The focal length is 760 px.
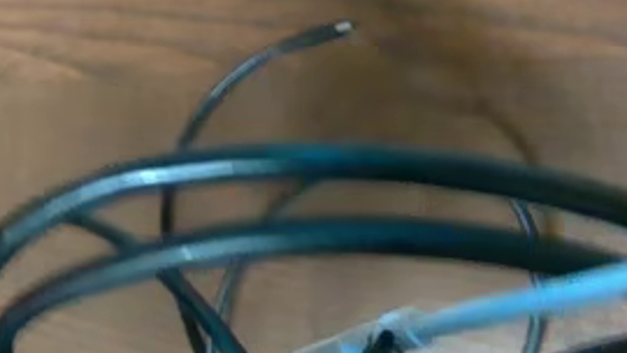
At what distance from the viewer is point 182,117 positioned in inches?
14.70

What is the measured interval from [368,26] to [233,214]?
4.18 inches

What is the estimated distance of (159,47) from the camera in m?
0.384

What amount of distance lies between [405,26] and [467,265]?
10.4 cm

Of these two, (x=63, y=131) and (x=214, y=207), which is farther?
(x=63, y=131)

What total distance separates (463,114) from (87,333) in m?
0.218

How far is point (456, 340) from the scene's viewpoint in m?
0.306

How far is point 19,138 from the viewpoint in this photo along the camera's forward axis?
16.52 inches

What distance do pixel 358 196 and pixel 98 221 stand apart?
14.2cm

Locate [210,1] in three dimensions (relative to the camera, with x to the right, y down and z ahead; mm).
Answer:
(-53, -88, 374)

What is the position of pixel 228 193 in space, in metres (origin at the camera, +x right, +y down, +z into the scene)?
(-0.041, 0.008, 0.357)

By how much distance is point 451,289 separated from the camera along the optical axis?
1.014ft

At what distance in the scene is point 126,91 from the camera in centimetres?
39.0

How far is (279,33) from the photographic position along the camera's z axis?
0.355 m

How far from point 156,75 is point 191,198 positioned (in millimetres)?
69

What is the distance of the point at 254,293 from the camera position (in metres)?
0.345

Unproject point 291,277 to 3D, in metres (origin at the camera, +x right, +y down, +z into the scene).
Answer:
(-0.011, 0.045, 0.338)

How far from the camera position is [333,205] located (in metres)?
0.334

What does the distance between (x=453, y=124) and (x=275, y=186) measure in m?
0.085
